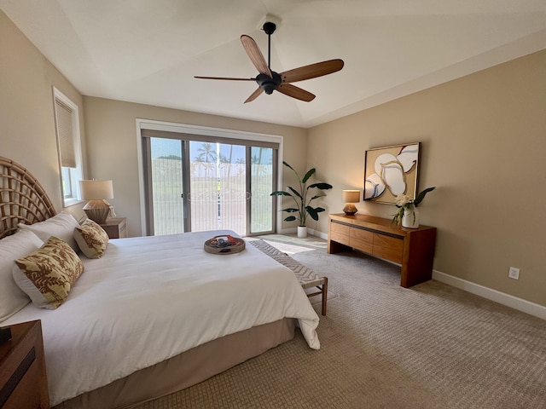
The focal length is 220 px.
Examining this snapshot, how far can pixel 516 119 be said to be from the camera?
229cm

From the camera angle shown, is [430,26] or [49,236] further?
[430,26]

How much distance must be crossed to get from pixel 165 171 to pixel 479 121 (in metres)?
4.65

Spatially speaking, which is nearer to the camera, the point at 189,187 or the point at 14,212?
the point at 14,212

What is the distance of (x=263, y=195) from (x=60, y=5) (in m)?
3.93

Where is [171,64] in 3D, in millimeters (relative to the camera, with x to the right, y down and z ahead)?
(-1338, -1857, 2922)

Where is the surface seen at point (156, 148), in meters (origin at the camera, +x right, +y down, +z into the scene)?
(-2.09, -1.00, 3.97)

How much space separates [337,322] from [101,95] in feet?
14.8

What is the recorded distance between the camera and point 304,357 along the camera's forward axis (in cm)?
167

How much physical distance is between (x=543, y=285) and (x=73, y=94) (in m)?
5.94

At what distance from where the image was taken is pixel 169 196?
4.18 meters

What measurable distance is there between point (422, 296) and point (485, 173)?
1.58 m

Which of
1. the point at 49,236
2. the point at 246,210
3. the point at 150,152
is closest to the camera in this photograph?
the point at 49,236

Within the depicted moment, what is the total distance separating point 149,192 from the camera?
13.1 ft

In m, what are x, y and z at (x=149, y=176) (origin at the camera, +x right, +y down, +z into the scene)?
(-2.21, -0.50, 3.96)

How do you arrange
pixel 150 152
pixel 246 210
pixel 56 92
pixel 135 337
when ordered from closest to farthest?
pixel 135 337, pixel 56 92, pixel 150 152, pixel 246 210

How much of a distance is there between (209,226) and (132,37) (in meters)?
3.18

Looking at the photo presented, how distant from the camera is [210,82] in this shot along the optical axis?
3359 millimetres

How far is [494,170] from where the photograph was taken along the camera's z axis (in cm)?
245

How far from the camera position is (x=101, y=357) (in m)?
1.11

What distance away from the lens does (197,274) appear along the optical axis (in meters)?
1.61

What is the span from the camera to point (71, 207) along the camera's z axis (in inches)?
113
